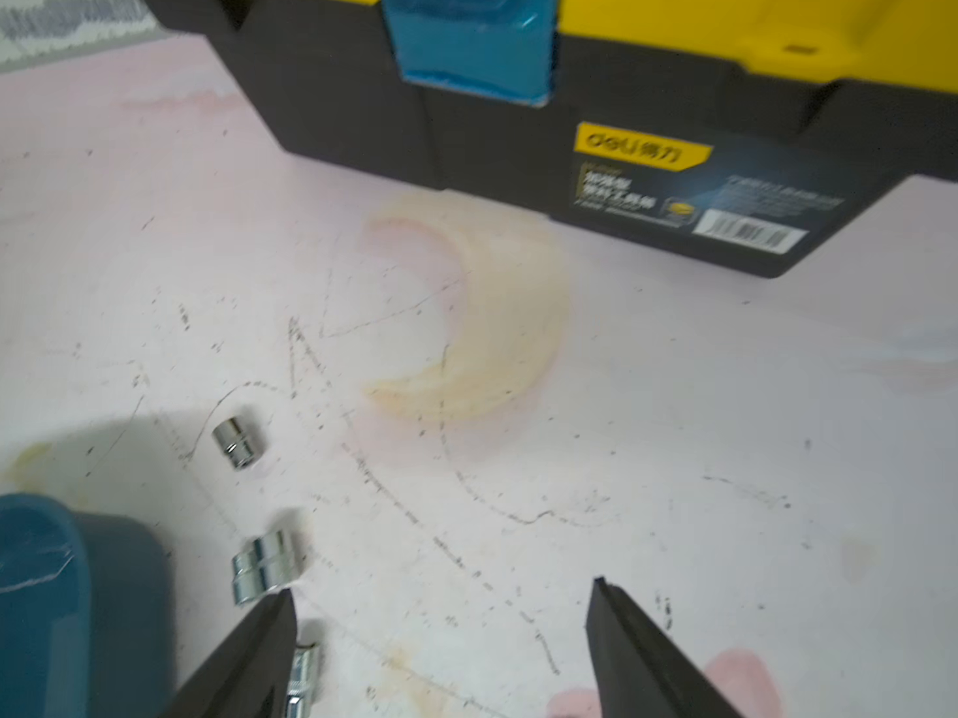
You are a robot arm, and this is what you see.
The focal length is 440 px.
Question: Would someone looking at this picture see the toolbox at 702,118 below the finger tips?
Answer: No.

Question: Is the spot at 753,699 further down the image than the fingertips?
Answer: Yes.

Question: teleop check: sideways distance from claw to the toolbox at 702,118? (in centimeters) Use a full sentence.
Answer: The lateral move that lines the hand up with the toolbox at 702,118 is 9.8 cm to the right.

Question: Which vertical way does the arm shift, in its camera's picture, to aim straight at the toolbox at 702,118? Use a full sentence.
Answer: Pointing the TCP at the toolbox at 702,118 means moving it in the image up.

